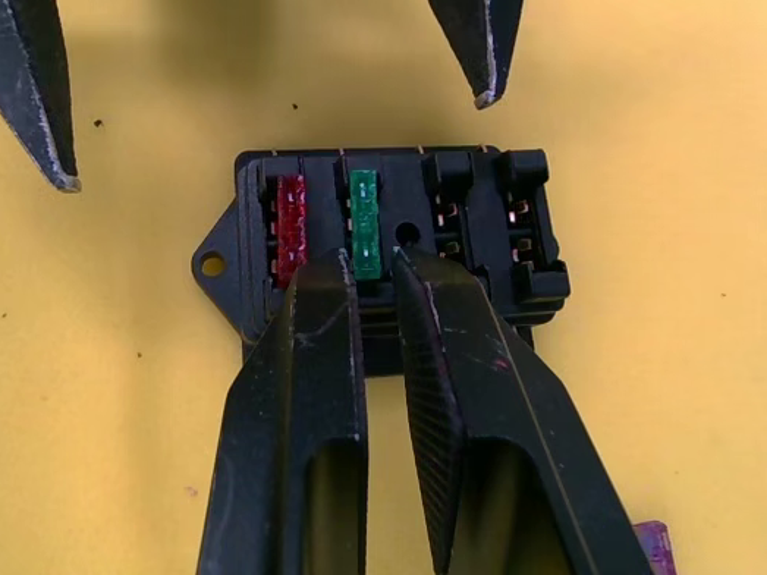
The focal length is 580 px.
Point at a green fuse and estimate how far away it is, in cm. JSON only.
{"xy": [365, 211], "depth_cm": 11.8}
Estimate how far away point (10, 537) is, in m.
0.11
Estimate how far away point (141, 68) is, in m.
0.14
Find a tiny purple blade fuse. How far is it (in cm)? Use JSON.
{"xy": [651, 531], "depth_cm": 12.4}
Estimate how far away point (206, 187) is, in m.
0.13
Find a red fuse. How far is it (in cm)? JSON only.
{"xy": [289, 194], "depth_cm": 11.6}
